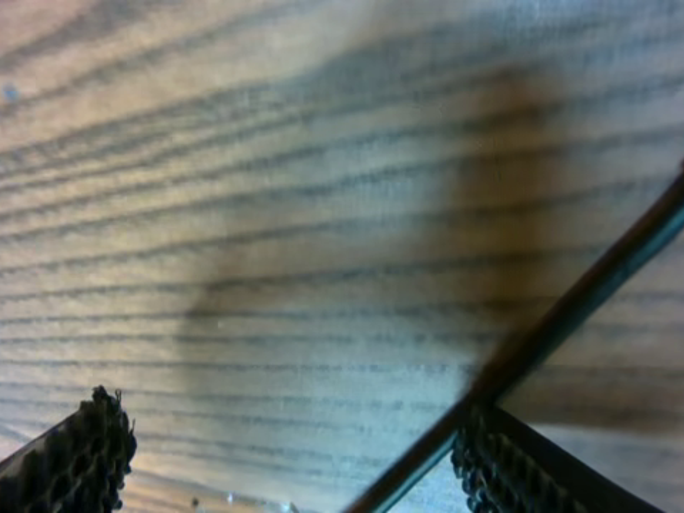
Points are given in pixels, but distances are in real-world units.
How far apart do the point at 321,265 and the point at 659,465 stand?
0.260ft

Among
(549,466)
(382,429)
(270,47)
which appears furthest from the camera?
(382,429)

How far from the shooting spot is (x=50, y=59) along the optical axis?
101 mm

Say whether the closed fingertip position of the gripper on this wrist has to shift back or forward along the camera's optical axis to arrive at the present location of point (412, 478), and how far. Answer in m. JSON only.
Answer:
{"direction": "forward", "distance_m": 0.018}

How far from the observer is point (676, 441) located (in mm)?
96

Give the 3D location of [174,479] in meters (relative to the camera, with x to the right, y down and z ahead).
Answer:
(-0.049, 0.066, 0.132)

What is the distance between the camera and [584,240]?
8.8cm

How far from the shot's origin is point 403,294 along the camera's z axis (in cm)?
9.9

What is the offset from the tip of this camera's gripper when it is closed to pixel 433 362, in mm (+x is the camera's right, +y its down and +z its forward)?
(28, -11, 8)

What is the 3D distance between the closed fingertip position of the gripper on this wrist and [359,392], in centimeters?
1.9

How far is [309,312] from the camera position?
0.347ft

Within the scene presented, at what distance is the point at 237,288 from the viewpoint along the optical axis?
0.355 feet

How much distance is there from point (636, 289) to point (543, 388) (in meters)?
0.026

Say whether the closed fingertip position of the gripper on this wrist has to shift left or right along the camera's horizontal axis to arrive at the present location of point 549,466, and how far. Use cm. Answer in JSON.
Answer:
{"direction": "right", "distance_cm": 3.8}

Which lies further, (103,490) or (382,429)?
(382,429)

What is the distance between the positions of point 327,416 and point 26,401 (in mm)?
99

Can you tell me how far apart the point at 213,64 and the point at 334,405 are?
8.2cm

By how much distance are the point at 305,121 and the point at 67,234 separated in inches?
2.80

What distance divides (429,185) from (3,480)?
0.083 metres

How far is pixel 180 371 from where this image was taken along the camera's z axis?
0.392 ft

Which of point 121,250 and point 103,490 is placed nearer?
point 103,490

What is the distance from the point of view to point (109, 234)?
0.112m

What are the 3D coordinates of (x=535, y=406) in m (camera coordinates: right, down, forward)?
(0.040, 0.032, 0.100)

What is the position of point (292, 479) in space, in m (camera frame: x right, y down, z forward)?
(-0.013, 0.059, 0.121)

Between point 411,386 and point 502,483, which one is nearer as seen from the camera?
point 502,483

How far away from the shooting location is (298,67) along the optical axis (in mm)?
90

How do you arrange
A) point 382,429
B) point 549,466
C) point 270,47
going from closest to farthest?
point 549,466 → point 270,47 → point 382,429
